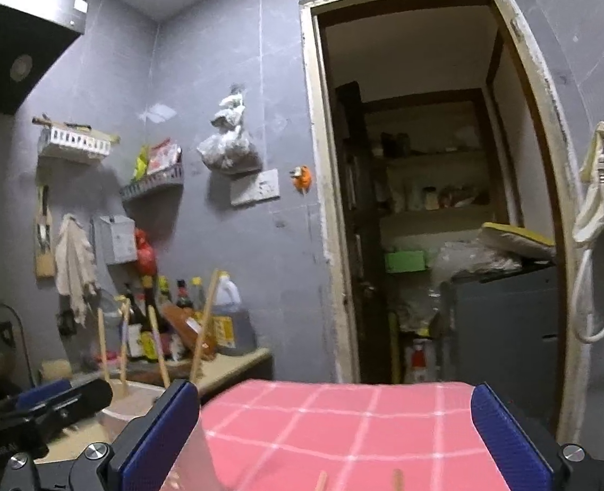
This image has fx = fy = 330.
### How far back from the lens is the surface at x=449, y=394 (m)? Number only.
0.45

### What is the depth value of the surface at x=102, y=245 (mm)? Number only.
1014

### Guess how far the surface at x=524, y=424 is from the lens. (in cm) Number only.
7

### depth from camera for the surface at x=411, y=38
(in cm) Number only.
156

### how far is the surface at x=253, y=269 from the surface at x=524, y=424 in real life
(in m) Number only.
0.98

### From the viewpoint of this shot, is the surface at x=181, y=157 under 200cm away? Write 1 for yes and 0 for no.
1

